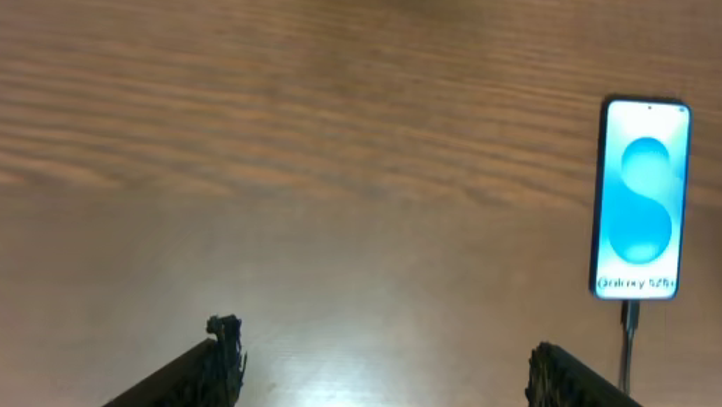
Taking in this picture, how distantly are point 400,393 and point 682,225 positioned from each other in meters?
0.26

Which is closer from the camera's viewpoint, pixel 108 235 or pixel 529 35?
pixel 108 235

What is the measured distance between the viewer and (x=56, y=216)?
1.012 feet

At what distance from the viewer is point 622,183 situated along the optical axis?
1.133 ft

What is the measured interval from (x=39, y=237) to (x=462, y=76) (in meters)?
0.31

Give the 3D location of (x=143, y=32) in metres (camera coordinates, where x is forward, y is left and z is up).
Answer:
(0.308, 0.144, 0.113)

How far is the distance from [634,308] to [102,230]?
0.41 m

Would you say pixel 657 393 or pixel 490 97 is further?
pixel 657 393

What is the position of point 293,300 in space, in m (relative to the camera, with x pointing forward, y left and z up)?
(0.330, 0.048, -0.070)

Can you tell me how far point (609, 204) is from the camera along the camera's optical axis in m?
0.35

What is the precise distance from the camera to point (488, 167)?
341 millimetres

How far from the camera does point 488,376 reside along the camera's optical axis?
351 millimetres

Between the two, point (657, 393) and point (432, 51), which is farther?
point (657, 393)

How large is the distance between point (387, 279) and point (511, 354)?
0.12 metres

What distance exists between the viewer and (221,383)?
94mm

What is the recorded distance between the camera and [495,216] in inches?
13.55

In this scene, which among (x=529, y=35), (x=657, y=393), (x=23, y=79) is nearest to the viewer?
(x=23, y=79)

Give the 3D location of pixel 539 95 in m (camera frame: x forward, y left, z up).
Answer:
(0.343, -0.138, 0.083)

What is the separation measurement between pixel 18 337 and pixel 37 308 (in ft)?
0.07

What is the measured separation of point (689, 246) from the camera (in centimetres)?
36.6

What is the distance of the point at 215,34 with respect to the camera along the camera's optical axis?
31.4cm

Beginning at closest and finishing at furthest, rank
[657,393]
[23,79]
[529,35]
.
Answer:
[23,79] < [529,35] < [657,393]

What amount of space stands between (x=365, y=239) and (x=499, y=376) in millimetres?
154
